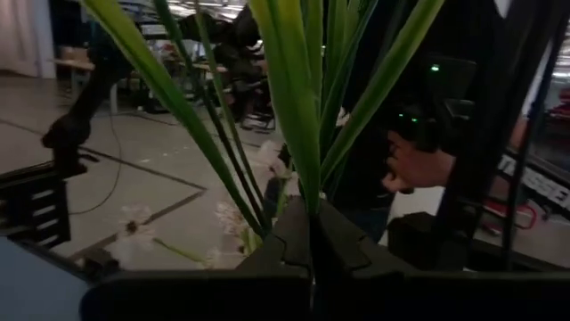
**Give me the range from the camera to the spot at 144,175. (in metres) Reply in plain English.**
In this image, the depth of the spot at 144,175 is roughly 2.812m.

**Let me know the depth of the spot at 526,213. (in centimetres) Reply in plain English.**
The depth of the spot at 526,213 is 258.6cm.

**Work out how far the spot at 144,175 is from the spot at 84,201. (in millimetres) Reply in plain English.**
Taking depth into account, the spot at 144,175 and the spot at 84,201 are 656mm apart.

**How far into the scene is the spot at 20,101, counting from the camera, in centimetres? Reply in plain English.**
Measured from the camera, the spot at 20,101 is 428.3cm away.

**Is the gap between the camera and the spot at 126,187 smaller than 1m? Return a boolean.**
false

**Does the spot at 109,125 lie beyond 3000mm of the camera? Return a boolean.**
true

